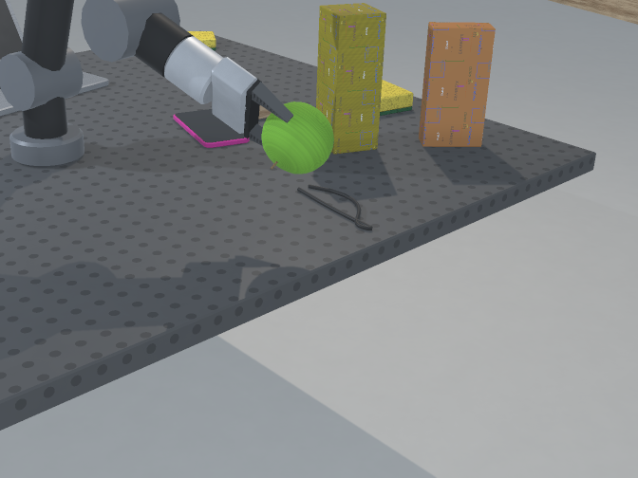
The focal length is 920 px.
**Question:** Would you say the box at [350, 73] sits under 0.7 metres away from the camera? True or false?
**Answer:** false

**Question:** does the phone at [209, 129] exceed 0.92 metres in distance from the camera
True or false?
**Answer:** true

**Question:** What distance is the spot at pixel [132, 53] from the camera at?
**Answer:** 1.02 metres

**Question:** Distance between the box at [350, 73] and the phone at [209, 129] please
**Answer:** 0.24 metres

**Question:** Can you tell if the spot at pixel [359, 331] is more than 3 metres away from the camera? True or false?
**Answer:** false

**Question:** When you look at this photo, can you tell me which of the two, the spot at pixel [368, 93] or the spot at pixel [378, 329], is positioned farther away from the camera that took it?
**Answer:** the spot at pixel [378, 329]

